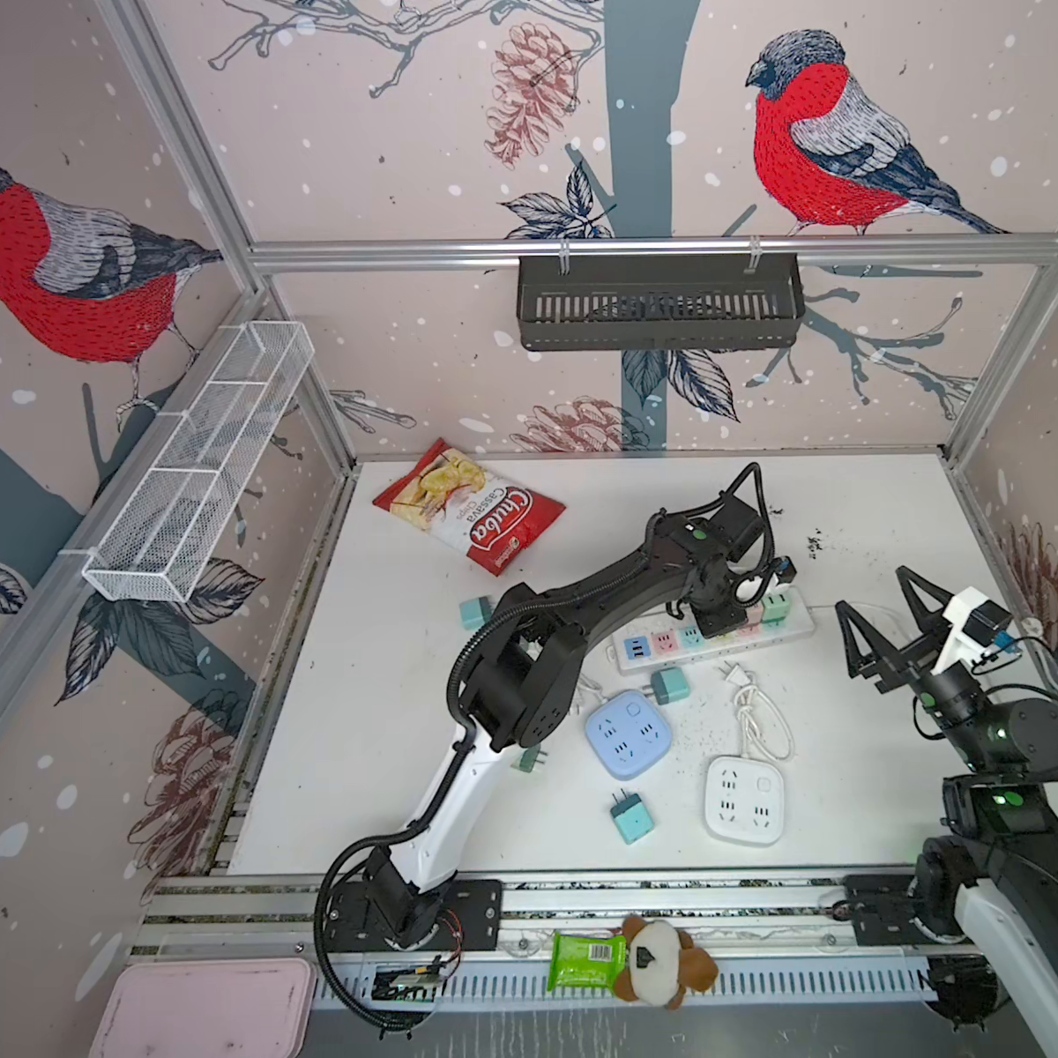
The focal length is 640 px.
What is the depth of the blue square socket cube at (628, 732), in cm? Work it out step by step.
Edges: (608, 695), (649, 769)
Actual span ≈ 11.0 cm
Span in pixels = √((649 - 608)² + (769 - 695)²) = 85 px
Distance = focal length × actual span / span in pixels = 640 × 11.0 / 85 = 82.8 cm
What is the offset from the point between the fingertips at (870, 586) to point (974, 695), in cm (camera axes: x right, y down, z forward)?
7.6, 10.0, -6.9
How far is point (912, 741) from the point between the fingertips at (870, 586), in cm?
17.6
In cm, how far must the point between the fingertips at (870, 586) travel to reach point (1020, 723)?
19.3
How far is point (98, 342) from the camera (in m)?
0.711
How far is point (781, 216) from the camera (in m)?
0.930
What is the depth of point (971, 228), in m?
0.946
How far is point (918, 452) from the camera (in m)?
1.244
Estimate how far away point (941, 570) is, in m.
1.054
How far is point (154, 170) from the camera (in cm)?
78.9
